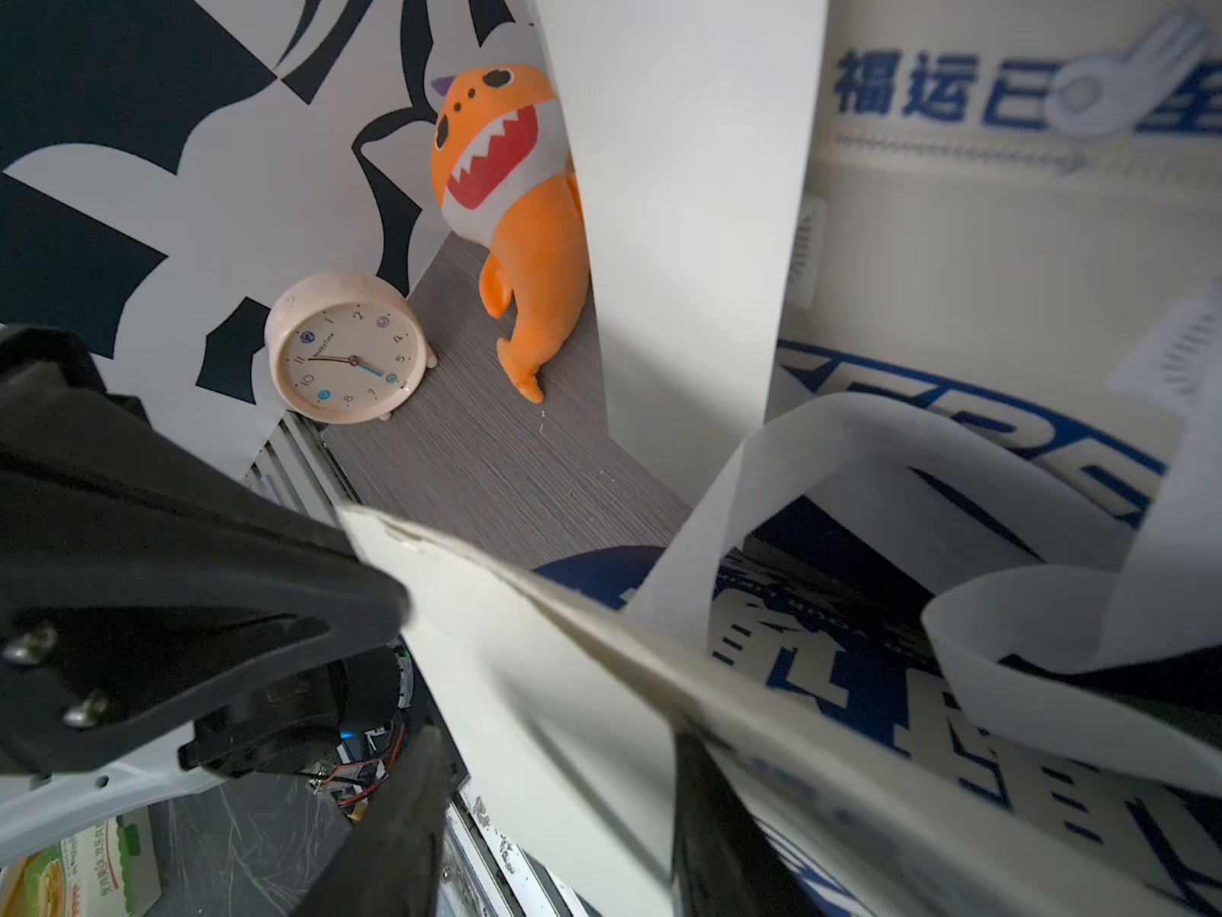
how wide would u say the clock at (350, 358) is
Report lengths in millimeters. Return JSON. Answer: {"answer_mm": 122}
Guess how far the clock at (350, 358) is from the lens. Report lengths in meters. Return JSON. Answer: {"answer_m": 0.434}
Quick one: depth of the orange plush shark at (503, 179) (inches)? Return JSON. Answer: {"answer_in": 14.4}
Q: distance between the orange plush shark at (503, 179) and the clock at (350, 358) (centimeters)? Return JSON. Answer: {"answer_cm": 18.6}
